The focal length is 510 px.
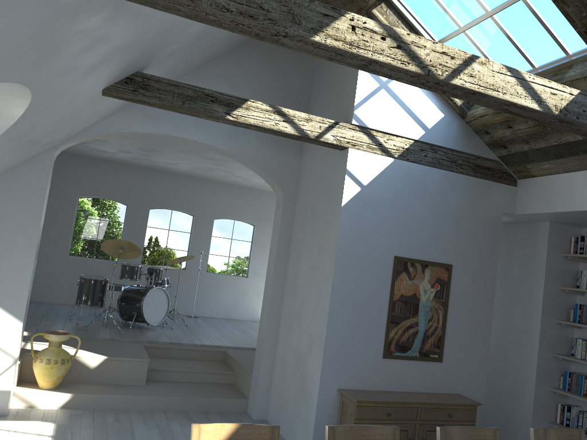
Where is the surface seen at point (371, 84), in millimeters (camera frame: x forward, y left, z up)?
(5224, -798, 1393)

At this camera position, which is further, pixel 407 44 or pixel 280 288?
pixel 280 288

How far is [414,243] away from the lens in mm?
5348

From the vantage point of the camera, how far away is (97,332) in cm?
736

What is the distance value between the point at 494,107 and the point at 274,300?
11.6 ft

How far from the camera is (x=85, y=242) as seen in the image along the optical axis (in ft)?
33.6

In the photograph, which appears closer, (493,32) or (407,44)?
(407,44)

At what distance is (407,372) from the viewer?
5.26 metres

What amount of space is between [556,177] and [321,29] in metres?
3.73

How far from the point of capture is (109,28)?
3075 mm

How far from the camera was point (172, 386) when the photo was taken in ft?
20.8

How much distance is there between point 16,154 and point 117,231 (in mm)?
5958

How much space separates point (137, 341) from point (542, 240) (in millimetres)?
5523

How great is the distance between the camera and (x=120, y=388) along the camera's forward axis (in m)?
5.96

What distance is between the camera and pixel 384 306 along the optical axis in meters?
5.19

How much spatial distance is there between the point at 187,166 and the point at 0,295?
199 inches

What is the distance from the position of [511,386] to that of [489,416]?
0.55 m

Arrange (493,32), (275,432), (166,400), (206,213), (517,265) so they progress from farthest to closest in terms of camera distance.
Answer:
(206,213), (517,265), (166,400), (493,32), (275,432)

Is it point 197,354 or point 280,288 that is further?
point 197,354

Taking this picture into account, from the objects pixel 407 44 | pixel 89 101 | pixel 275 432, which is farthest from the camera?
pixel 89 101

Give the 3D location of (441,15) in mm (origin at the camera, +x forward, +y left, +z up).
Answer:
(5020, -1458, 2024)

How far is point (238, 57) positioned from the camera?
6038mm

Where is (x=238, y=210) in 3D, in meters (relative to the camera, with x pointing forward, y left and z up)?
(11.30, 1.22, 0.21)
